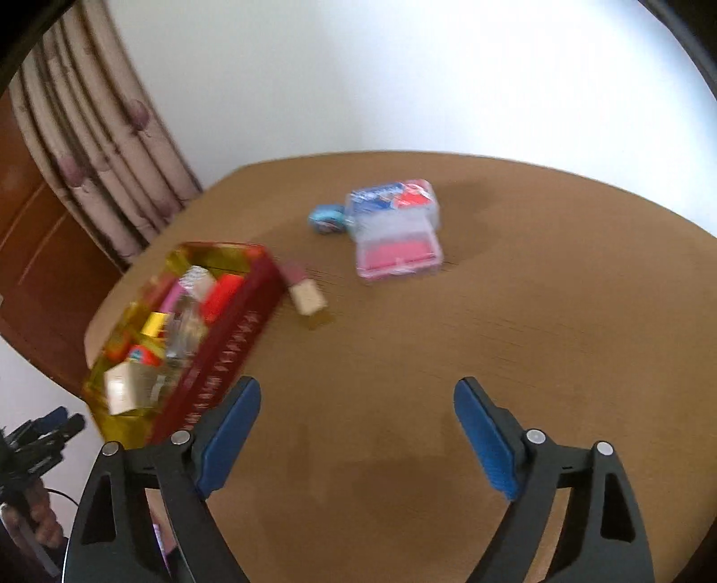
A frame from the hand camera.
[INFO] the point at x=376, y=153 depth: 16.4 in.
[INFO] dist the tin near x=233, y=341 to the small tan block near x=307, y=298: 2.7 in.
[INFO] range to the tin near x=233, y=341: 7.9 in.
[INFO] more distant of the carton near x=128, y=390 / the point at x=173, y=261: The point at x=173, y=261.
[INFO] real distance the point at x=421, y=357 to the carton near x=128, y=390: 9.8 in.
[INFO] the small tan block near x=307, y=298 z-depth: 8.7 in.
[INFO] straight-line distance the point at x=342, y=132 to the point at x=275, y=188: 6.2 in.
